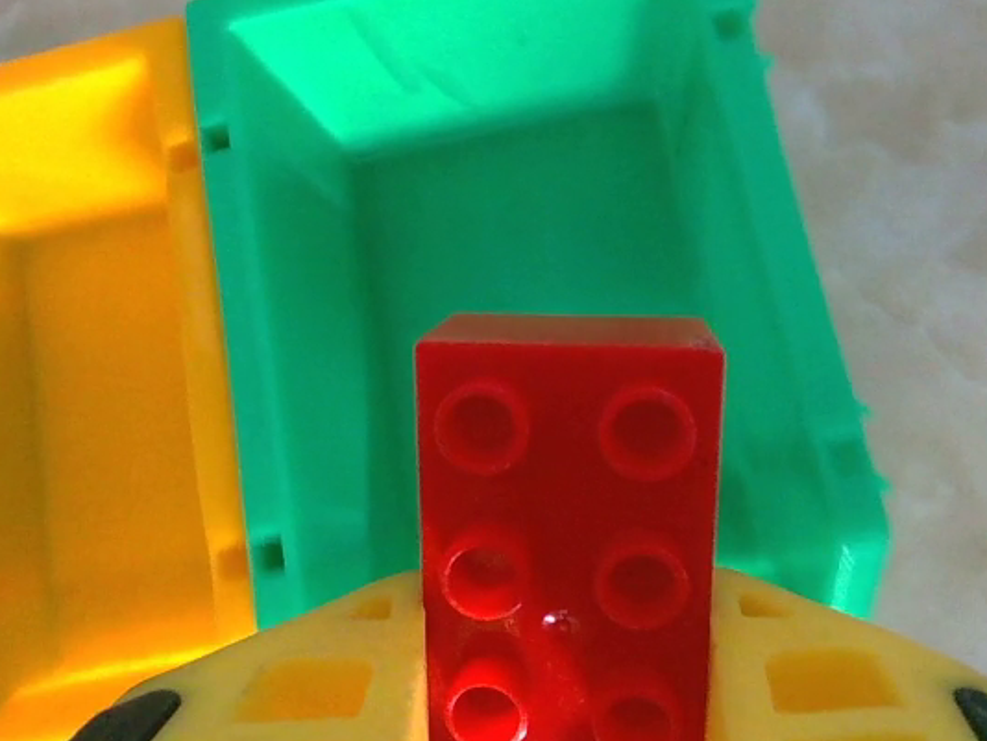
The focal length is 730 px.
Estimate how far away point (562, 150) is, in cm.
22.7
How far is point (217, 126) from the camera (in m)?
0.158
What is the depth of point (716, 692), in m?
0.066
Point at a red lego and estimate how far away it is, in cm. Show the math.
Position in the image: (568, 429)
Endpoints: (424, 546), (712, 546)
Span in pixels = 712 - 424 = 288 px
Physical span ~ 2.8 cm
Depth = focal length * physical span / span in pixels = 730 * 2.8 / 288 = 7.1 cm
